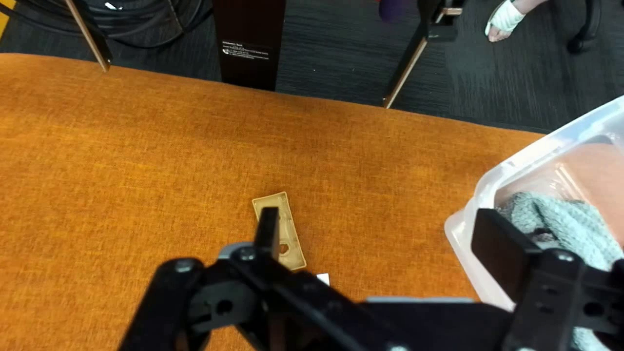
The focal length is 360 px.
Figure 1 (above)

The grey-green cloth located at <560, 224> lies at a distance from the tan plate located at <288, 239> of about 12.1 in.
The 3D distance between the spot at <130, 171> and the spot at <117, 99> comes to 3.9 in.
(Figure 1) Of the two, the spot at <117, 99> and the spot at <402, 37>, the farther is the spot at <402, 37>.
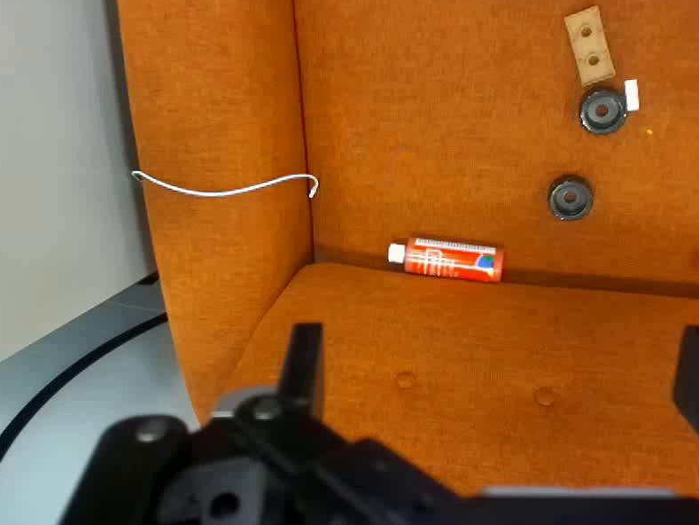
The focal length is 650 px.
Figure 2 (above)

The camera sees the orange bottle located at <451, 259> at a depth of 37.4 in.
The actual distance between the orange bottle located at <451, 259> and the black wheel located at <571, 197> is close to 7.5 in.
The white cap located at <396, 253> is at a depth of 38.8 in.
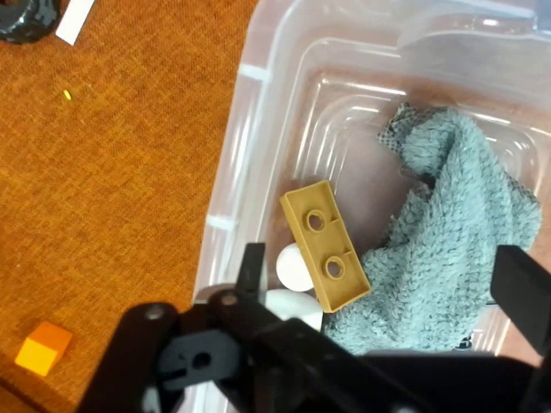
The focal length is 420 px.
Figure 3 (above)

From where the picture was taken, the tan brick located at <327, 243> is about 11.8 in away.
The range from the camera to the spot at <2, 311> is 14.1 in.
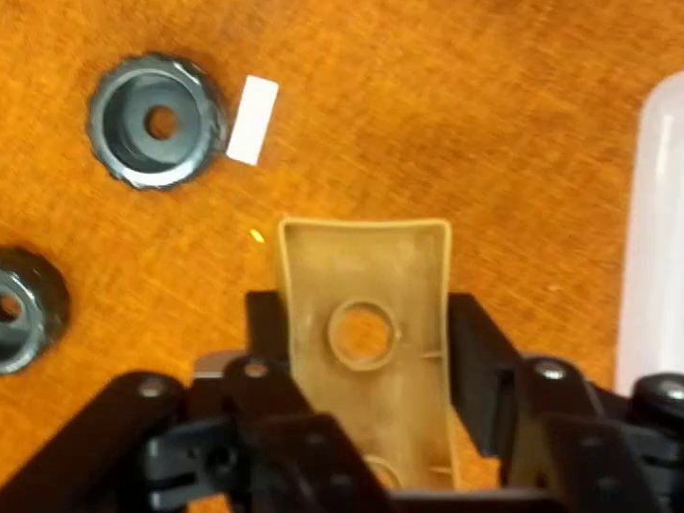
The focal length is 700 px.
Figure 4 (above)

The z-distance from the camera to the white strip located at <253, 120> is 12.7 in.
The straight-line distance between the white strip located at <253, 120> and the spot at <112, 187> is 3.1 in.
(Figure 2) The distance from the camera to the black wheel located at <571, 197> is 35.0 in.
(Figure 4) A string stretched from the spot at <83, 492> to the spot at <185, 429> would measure 1.0 in.
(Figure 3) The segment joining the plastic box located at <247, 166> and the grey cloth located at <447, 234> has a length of 5.9 in.
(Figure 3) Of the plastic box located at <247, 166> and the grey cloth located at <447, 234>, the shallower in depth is the plastic box.
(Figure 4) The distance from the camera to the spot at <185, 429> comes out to 4.5 in.
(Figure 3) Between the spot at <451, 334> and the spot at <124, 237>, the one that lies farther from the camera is the spot at <124, 237>.
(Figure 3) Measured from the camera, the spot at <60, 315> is 14.1 in away.
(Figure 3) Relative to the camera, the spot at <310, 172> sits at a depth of 12.9 in.
